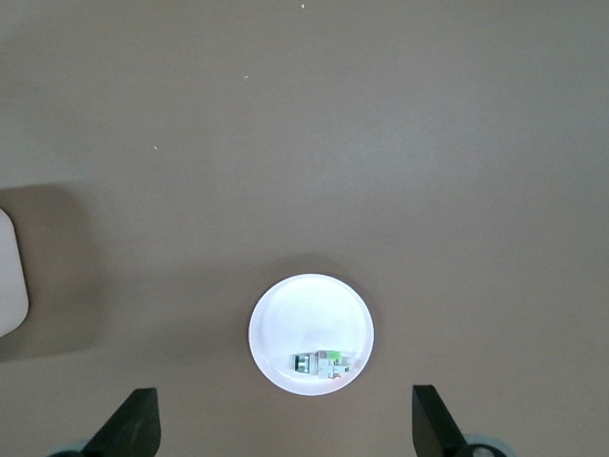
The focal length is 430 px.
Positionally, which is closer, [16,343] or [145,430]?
[145,430]

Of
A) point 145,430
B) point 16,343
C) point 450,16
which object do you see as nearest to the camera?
point 145,430

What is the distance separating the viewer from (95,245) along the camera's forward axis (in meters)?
0.648

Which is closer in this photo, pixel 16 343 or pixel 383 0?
pixel 383 0

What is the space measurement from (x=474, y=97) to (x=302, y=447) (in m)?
0.591

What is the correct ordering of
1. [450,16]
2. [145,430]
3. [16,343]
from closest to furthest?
[145,430] < [450,16] < [16,343]

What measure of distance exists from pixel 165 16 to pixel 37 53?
19.6cm

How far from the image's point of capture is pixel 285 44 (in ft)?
2.041

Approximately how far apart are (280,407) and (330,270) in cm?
22.8

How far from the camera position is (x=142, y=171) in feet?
2.097

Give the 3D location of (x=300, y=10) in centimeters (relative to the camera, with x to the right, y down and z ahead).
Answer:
(-0.6, -31.2, 61.8)

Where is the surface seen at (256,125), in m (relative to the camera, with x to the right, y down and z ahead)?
(-0.069, -0.149, 0.631)

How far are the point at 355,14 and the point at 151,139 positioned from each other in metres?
0.346

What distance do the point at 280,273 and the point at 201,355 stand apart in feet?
0.577

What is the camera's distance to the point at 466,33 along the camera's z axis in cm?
61.4

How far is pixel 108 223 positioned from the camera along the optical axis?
2.117 feet

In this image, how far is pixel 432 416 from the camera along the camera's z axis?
0.123 m

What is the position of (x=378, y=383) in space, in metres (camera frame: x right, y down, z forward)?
(0.114, 0.238, 0.651)

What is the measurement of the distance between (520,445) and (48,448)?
2.435ft

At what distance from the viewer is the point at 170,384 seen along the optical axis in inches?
25.94

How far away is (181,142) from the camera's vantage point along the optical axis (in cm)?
63.5

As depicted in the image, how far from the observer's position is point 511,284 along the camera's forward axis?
0.636 m
